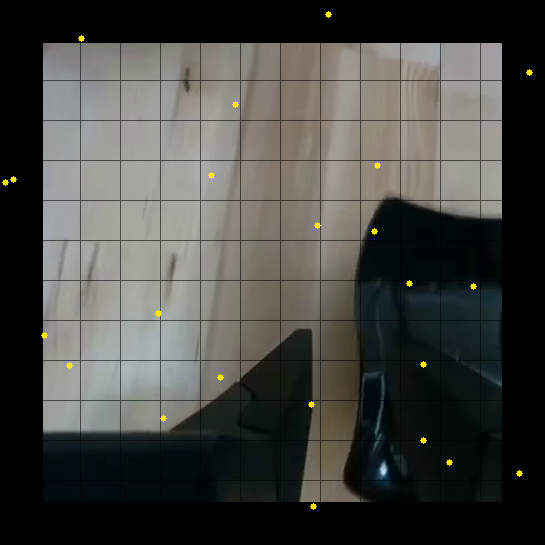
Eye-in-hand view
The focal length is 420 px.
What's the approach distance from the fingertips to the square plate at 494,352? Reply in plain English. Around 2.9 cm to go.
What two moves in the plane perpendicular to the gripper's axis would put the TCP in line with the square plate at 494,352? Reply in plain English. 5.1 cm right and 1.7 cm down to line up with the square plate at 494,352.
